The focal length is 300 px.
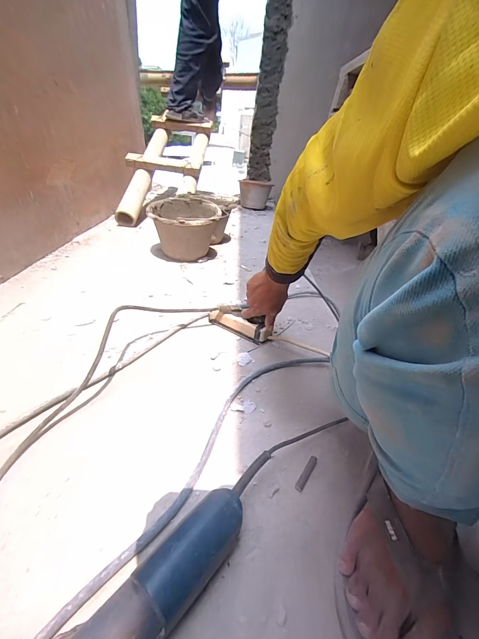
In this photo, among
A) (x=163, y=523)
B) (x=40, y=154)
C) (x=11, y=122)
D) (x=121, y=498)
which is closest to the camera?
(x=163, y=523)

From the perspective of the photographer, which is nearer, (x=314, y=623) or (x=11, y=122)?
(x=314, y=623)

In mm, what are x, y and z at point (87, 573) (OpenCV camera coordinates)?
(-157, 262, 305)

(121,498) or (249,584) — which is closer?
(249,584)

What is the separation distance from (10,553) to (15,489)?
0.069m

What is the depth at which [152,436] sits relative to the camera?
0.440 metres

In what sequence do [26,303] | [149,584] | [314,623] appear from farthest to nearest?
[26,303]
[314,623]
[149,584]

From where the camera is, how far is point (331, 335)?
0.712m

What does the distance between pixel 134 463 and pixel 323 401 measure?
1.057 ft

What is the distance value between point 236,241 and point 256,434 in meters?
0.930

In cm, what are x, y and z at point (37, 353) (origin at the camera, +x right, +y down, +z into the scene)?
(-38.5, 6.6, 56.5)

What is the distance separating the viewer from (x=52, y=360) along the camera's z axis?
54.6cm

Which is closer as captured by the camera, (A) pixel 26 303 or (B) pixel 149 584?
(B) pixel 149 584

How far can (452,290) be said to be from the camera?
3.95 inches

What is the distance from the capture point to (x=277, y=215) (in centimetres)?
39.8

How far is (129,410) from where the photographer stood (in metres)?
0.472

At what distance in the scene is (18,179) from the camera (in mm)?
808

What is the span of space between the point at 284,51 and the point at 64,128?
4.298 ft

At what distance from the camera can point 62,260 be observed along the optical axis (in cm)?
89.9

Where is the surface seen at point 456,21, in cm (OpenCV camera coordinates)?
(7.6, -10.5, 10.4)

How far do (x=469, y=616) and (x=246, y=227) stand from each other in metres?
1.371

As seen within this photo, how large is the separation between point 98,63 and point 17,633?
1.462m

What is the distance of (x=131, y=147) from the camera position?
1.471 metres
